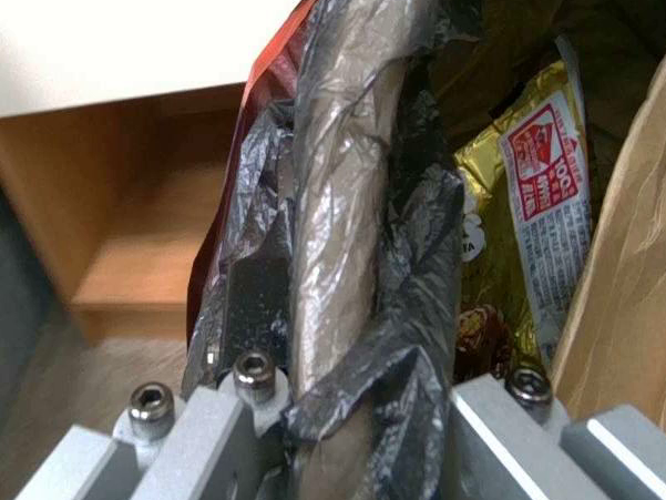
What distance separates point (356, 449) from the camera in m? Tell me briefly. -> Somewhere near 0.099 m.
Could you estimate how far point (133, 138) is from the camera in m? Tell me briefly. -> Depth: 0.713 m.
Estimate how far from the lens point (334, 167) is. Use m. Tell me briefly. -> Estimated at 0.110 m.
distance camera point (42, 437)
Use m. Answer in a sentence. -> It's 0.590 m away.
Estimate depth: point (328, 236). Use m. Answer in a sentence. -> It's 0.108 m away.
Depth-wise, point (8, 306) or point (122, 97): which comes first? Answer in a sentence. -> I'd say point (122, 97).
